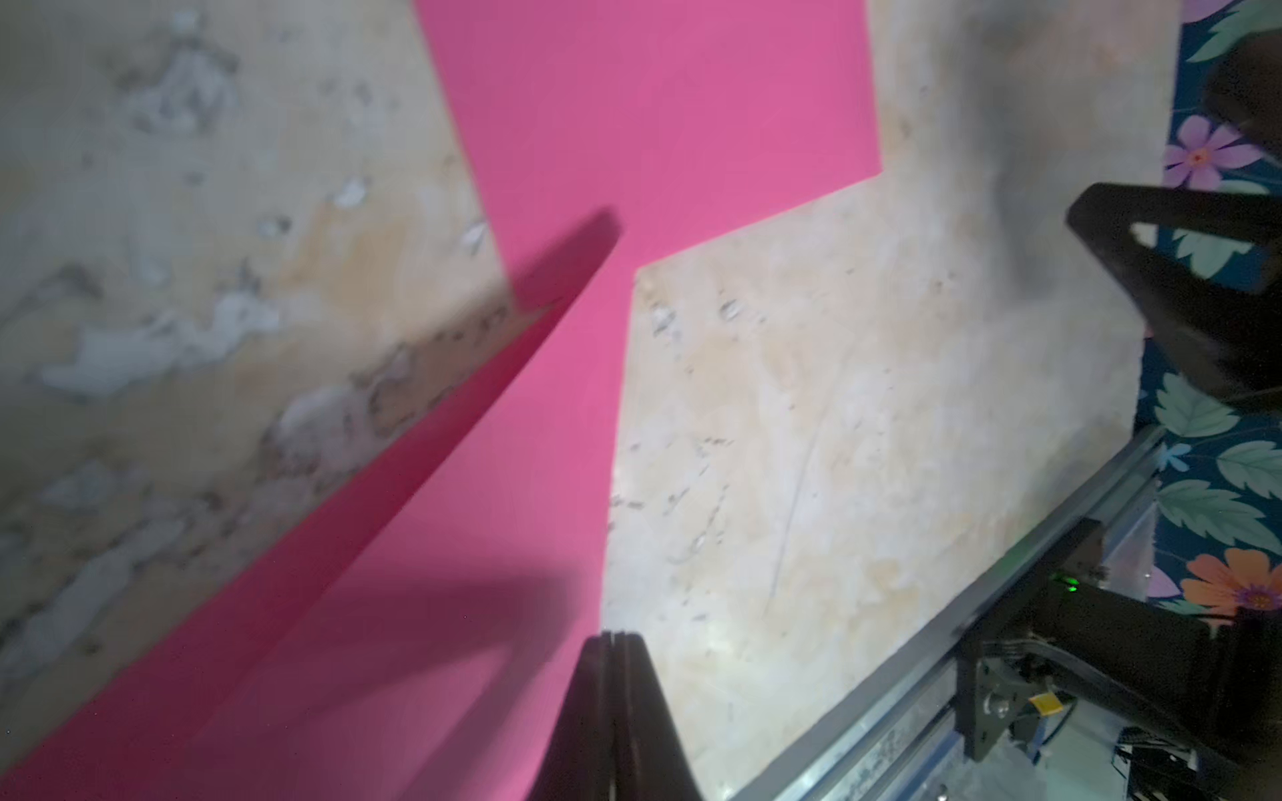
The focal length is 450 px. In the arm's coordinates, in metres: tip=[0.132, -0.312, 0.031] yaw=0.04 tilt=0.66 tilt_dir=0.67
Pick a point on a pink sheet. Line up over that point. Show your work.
Pink sheet: at (554, 429)
Going straight down, the gripper lands at: (576, 609)
Error right in the image ~ -0.006 m
Error up in the image ~ 0.043 m
Image right, in the arm's axes = (cos(yaw), sin(yaw)) = (cos(0.04), sin(0.04)) = (0.999, 0.040)
Image up, in the arm's axes = (-sin(yaw), cos(yaw)) = (-0.040, 0.999)
Move = error right * image right + error up * image up = -0.006 * (0.999, 0.040) + 0.043 * (-0.040, 0.999) = (-0.008, 0.043) m
Goal = tip + move = (0.132, -0.312) + (-0.008, 0.043) = (0.124, -0.269) m
Distance to move = sqrt((-0.008)**2 + 0.043**2) = 0.044 m
Already lined up (within 0.02 m)? 0.044 >= 0.02, so no
